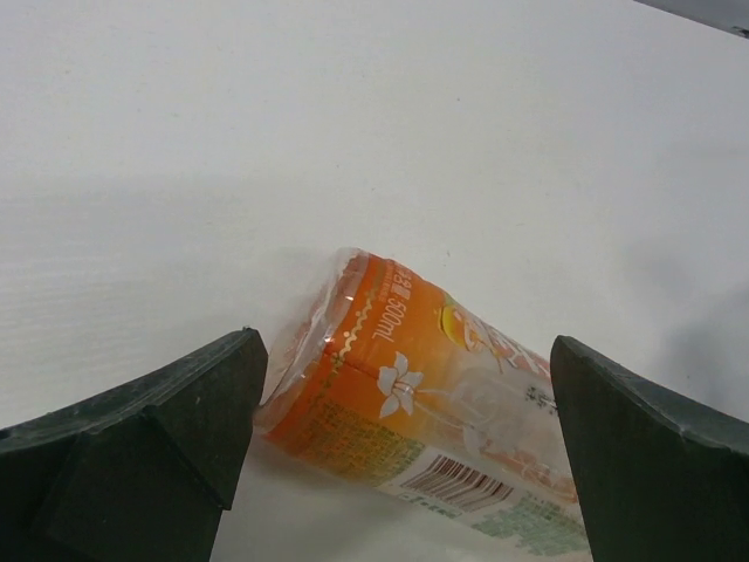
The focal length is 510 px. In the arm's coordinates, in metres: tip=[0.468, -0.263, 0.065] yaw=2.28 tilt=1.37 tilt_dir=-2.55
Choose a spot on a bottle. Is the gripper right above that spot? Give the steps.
Bottle: at (409, 404)
Spot straight below the gripper: (402, 347)
Offset right in the image ≈ 0.006 m
Offset up in the image ≈ -0.016 m
Image right, in the arm's axes = (cos(yaw), sin(yaw)) = (cos(2.28), sin(2.28)) = (-0.651, 0.759)
Image up, in the arm's axes = (-sin(yaw), cos(yaw)) = (-0.759, -0.651)
Move = offset right × image right + offset up × image up = 0.006 × (-0.651, 0.759) + (-0.016) × (-0.759, -0.651) = (0.008, 0.015) m
Goal = tip + move = (0.468, -0.263) + (0.008, 0.015) = (0.476, -0.248) m
Distance to move = √(0.008² + 0.015²) = 0.017 m
Lined up (within 0.02 m)? 0.017 < 0.02, so yes
